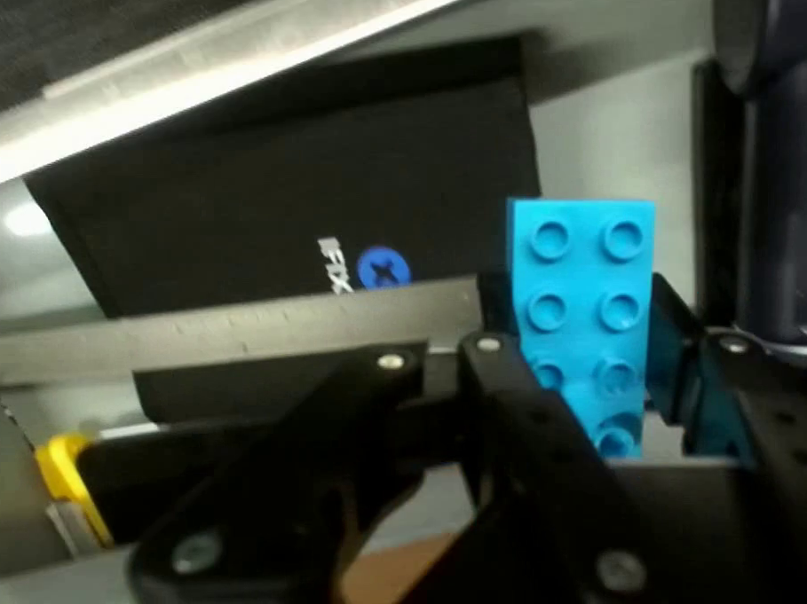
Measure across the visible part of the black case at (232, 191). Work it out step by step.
True size ≈ 20.4 cm
Edge pixels: (50, 218), (534, 149)
Apparent size = √((534 - 50)² + (218 - 149)²) = 489 px
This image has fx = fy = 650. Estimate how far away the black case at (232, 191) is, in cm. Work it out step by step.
Depth = focal length · true size / apparent size = 650 · 20.4 / 489 = 27.1 cm
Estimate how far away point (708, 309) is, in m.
0.29
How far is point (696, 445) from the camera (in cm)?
13.3
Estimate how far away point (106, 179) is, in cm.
26.7
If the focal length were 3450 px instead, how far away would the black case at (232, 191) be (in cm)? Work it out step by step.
Depth = focal length · true size / apparent size = 3450 · 20.4 / 489 = 143.9 cm
